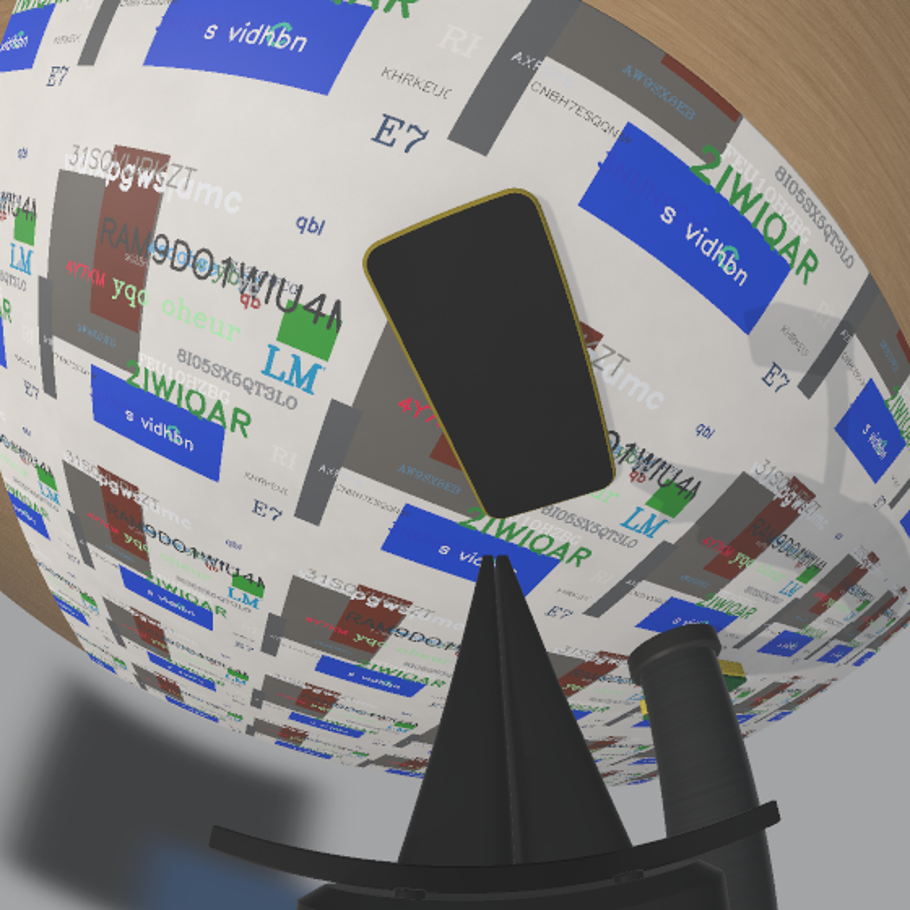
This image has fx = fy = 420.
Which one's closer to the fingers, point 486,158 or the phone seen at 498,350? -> phone seen at 498,350
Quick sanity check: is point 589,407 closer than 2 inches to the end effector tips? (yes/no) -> No
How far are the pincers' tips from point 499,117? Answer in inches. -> 6.3
